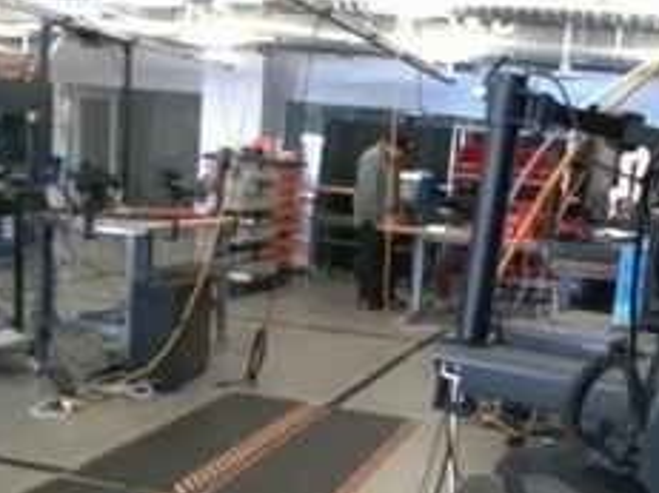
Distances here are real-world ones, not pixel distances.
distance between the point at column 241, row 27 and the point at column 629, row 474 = 6.17 meters
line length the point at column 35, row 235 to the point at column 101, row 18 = 1.99 meters
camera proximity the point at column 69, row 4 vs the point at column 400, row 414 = The point at column 400, row 414
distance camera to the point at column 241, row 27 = 6.40 meters
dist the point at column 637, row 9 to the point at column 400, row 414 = 3.06 meters
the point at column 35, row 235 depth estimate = 5.02 meters
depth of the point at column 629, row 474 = 0.46 meters
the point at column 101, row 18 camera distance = 6.41 meters
